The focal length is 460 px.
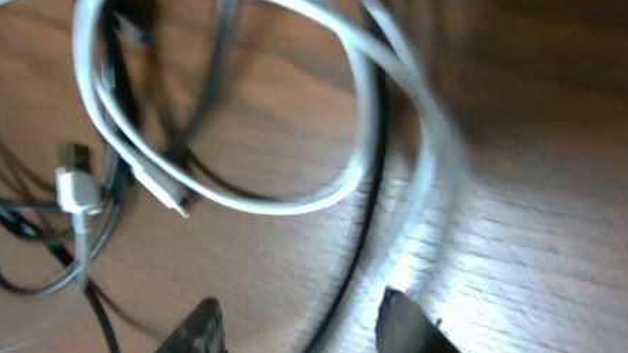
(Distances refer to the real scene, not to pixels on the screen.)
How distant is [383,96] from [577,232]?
0.06 metres

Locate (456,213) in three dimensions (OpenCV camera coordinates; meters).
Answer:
(0.038, 0.010, 0.127)

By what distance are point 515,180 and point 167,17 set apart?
11.6 centimetres

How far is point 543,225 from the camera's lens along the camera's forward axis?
119mm

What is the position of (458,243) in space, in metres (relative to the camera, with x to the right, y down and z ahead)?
(0.040, 0.018, 0.129)

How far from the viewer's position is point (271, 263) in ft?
0.53

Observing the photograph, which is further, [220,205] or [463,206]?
[220,205]

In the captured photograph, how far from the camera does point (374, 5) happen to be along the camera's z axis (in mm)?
117

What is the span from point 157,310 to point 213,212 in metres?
0.06

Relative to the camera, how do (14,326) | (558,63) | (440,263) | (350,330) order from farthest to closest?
(14,326) > (350,330) > (440,263) > (558,63)

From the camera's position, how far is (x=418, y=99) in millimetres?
122

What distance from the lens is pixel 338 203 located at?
0.14m

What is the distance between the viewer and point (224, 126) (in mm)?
152

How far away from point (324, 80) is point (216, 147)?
0.05m

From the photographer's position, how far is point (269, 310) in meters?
0.17

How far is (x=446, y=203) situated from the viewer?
0.13 meters

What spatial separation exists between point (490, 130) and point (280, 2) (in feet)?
0.21

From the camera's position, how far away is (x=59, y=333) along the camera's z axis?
23.8cm

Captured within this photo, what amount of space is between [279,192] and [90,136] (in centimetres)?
8.7

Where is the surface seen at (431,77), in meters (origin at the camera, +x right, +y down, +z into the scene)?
(0.030, -0.025, 0.119)

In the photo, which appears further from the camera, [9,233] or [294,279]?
[9,233]

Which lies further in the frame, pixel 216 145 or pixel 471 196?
pixel 216 145

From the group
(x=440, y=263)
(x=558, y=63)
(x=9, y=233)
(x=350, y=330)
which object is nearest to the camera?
(x=558, y=63)
